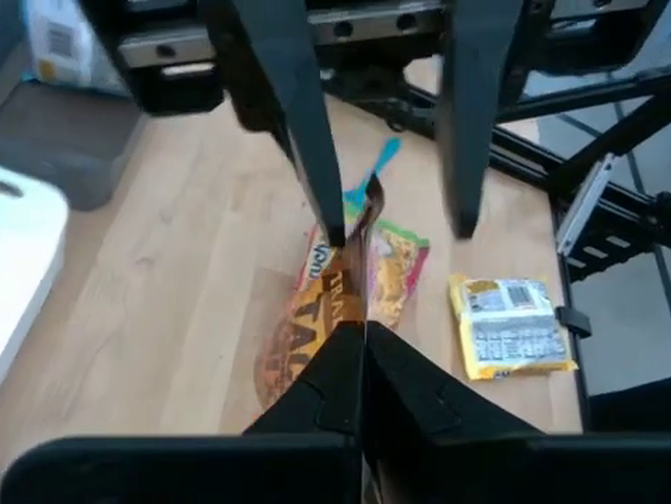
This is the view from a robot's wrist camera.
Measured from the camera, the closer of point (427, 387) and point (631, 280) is point (427, 387).
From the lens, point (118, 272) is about 15.4 in away.
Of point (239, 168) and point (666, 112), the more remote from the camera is point (666, 112).
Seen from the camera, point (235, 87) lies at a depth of 5.7 in.
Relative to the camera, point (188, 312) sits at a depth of 15.8 in.
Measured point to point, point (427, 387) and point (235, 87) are 4.5 in apart.
